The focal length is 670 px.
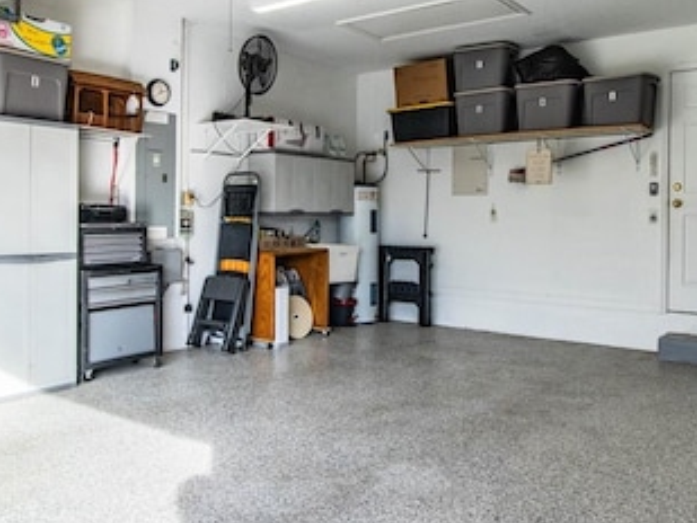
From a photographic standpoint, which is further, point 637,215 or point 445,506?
point 637,215

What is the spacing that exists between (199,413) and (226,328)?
1.75m

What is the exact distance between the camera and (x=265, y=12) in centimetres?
557

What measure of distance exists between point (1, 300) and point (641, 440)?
403cm

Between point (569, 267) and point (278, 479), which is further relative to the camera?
point (569, 267)

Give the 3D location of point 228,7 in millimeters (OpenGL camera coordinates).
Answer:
(-1028, 2194, -5629)

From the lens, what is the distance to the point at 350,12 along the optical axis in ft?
18.7

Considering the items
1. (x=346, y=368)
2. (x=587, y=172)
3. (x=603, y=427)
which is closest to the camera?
(x=603, y=427)

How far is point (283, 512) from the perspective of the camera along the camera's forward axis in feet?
9.34

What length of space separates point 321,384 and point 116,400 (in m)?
1.42

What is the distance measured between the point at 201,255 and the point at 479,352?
2723 mm

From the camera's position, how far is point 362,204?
7.75 meters

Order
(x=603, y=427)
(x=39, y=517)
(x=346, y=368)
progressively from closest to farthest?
1. (x=39, y=517)
2. (x=603, y=427)
3. (x=346, y=368)

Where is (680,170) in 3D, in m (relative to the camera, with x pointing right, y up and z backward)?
(3.07, 0.85, -6.12)

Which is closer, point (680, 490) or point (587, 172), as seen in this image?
point (680, 490)

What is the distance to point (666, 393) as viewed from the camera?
479 cm

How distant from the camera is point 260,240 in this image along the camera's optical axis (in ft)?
21.7

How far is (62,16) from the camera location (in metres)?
5.18

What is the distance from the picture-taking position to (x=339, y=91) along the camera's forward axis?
7.97m

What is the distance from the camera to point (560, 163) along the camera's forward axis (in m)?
6.78

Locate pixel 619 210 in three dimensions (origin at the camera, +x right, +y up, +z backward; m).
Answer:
(2.64, 0.51, -6.47)

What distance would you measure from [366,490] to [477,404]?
1612mm

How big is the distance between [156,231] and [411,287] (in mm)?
3149
